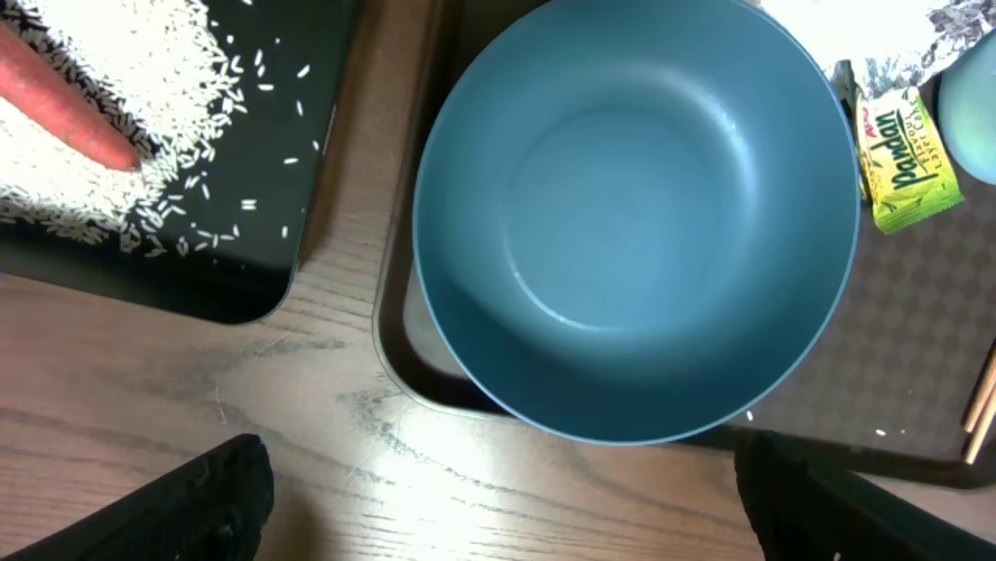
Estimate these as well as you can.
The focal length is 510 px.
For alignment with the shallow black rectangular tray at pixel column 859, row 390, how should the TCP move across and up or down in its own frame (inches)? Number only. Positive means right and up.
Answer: [+8.5, -4.7]
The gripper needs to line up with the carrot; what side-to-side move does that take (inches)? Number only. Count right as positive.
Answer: -7.6
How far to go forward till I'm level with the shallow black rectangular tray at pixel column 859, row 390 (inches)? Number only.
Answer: 6.8
